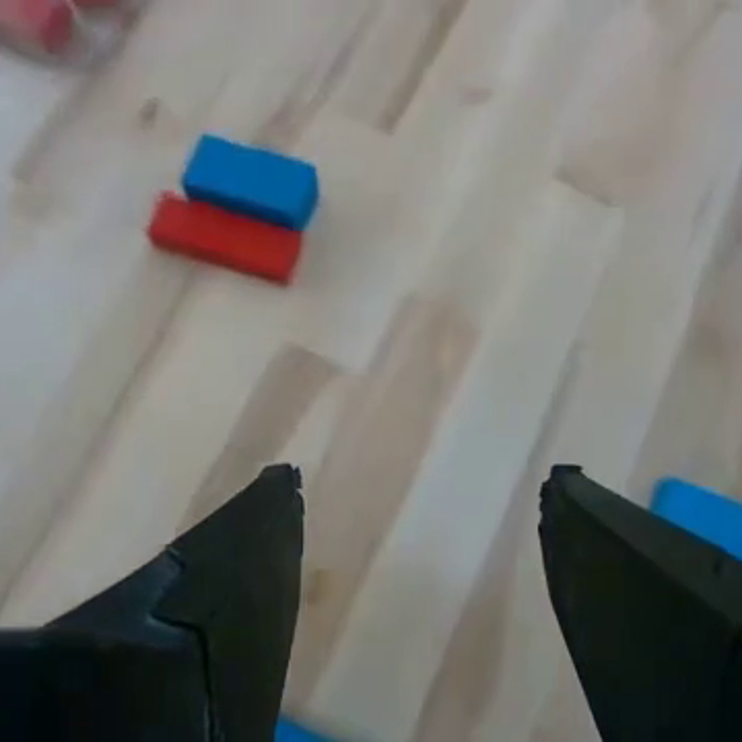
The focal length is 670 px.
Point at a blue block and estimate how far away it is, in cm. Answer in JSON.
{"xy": [244, 178], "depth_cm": 32.0}
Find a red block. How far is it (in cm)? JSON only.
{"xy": [194, 229], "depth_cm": 32.8}
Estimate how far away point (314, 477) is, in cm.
31.0
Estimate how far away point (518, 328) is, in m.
0.329
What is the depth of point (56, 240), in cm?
34.4
